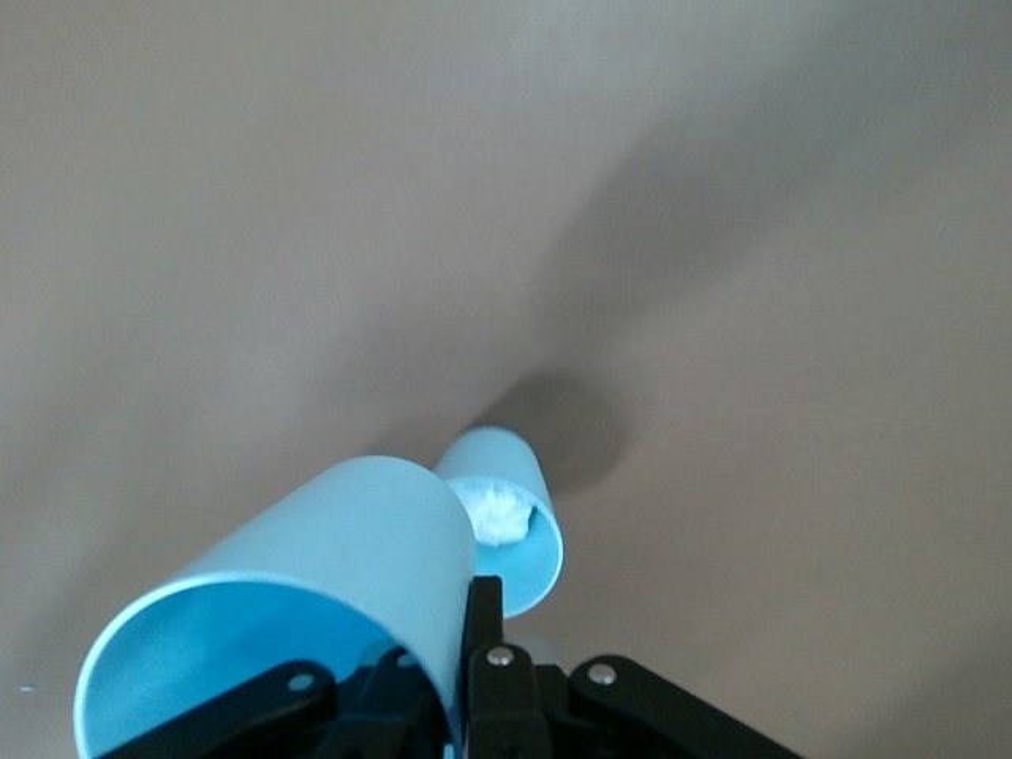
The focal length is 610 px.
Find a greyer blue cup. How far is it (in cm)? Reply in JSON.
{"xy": [356, 568], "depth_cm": 11.7}
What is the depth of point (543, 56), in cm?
28.4
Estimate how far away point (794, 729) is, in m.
0.405
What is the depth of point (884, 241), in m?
0.304
